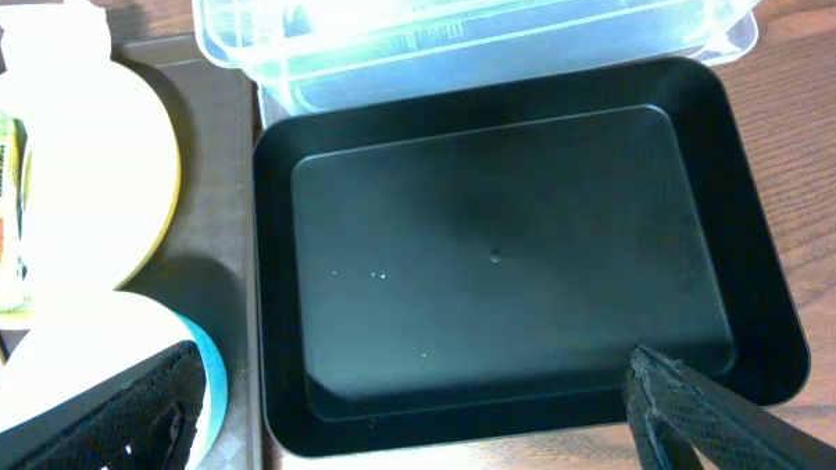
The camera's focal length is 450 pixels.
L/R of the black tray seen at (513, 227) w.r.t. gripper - Right
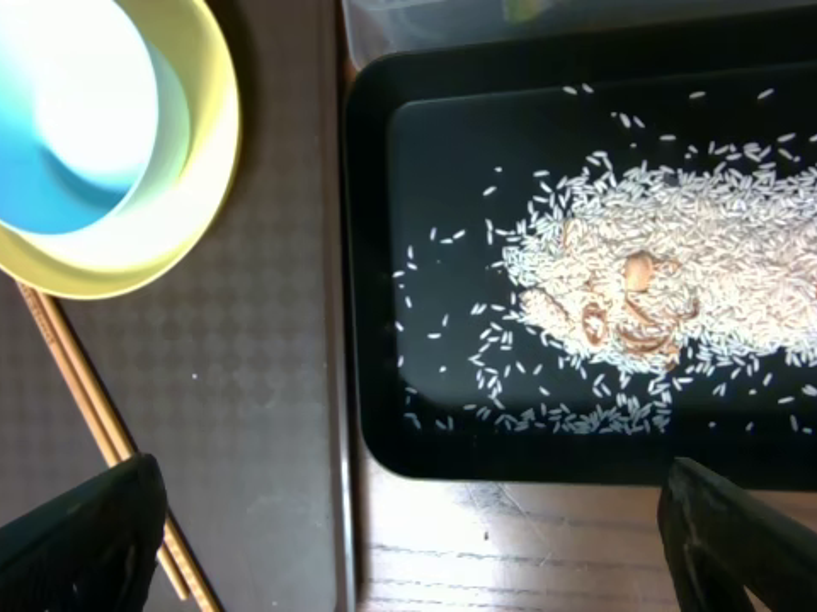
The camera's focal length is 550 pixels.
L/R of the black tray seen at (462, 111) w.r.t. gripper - Right
